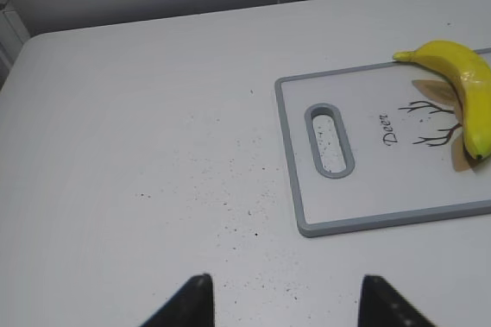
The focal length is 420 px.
how far left or right do the fingers have to go to be in line with the board at (388, 203)
No need to be exact. Say it as you would aloud.
Answer:
Ten centimetres to the right.
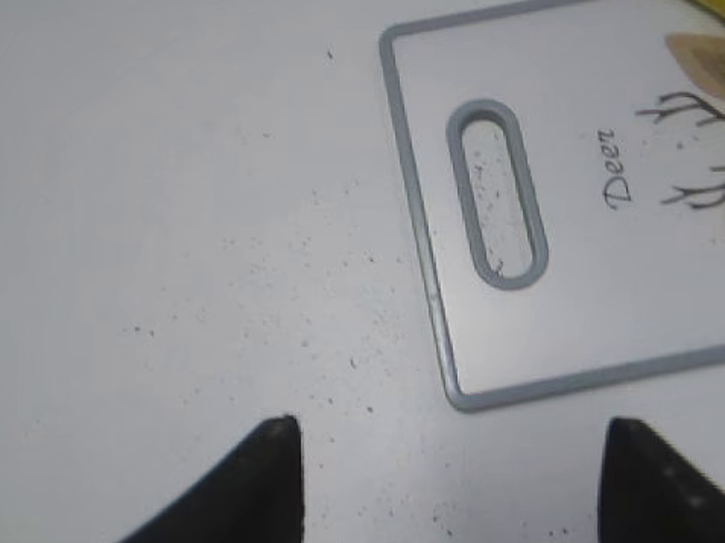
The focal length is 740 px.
how far left or right do the fingers have to go to be in line with the board at (585, 329)
No need to be exact. Say it as you would aloud.
Answer:
Seven centimetres to the right.
